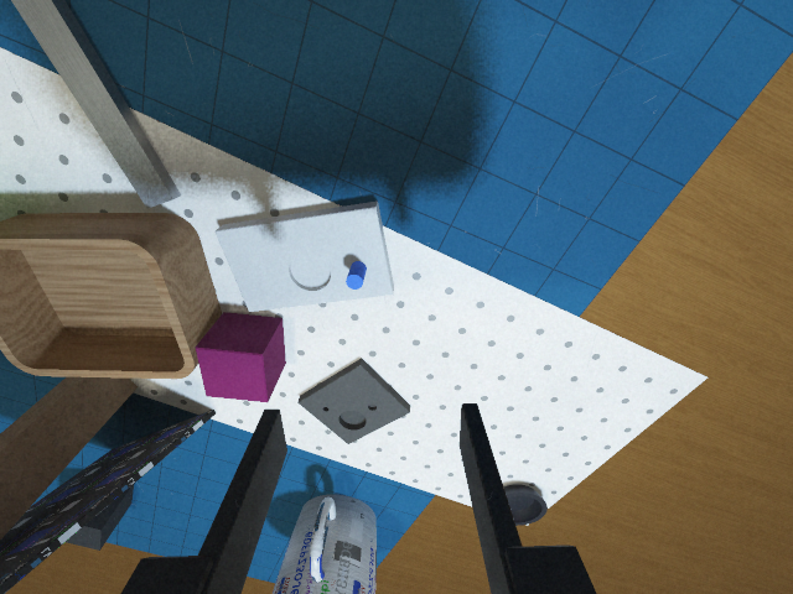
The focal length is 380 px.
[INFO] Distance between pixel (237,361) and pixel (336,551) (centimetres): 21.3
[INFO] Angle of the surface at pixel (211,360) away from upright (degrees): 90
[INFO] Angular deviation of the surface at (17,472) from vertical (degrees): 0
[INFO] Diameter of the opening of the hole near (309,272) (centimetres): 2.7
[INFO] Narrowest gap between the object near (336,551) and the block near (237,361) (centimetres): 13.0
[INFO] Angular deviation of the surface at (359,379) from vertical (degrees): 90
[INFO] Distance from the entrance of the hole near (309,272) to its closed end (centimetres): 0.4
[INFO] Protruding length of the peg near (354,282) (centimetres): 1.9
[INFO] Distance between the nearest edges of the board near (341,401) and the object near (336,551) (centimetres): 5.7
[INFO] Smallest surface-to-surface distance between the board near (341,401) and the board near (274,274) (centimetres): 5.9
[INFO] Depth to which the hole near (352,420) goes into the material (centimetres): 0.6
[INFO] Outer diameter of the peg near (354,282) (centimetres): 1.0
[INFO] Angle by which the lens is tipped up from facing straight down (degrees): 30
